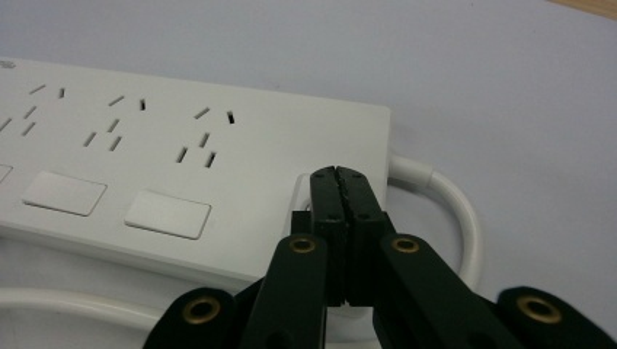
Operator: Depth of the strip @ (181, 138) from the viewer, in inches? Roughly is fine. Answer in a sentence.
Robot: Measured from the camera, the strip @ (181, 138) is 5 in away.
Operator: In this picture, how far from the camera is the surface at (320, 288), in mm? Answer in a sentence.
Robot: Relative to the camera, the surface at (320, 288) sits at a depth of 57 mm.
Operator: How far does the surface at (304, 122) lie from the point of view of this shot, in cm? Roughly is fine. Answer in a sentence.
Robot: The camera is separated from the surface at (304, 122) by 14 cm.
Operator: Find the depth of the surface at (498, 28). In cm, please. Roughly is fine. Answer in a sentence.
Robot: In camera coordinates, the surface at (498, 28) has a depth of 21 cm.
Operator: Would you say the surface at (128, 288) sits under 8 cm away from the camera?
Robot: no
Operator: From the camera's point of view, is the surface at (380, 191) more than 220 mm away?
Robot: no
